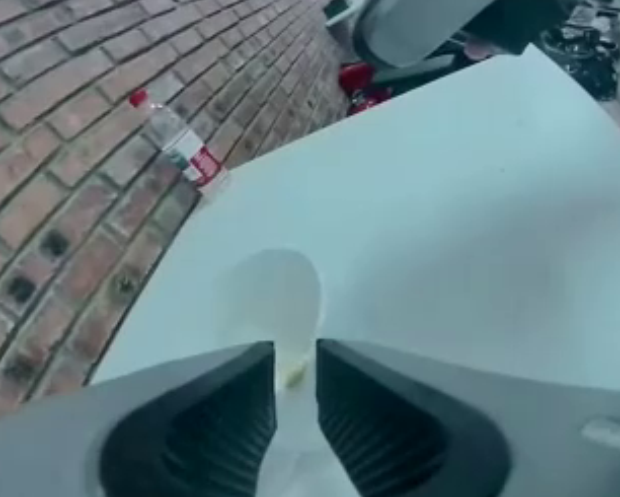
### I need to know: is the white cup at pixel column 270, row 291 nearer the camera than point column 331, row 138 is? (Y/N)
Y.

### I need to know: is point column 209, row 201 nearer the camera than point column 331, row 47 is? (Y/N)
Y.

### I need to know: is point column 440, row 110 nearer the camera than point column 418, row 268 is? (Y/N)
N.

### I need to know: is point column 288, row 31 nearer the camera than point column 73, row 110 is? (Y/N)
N.

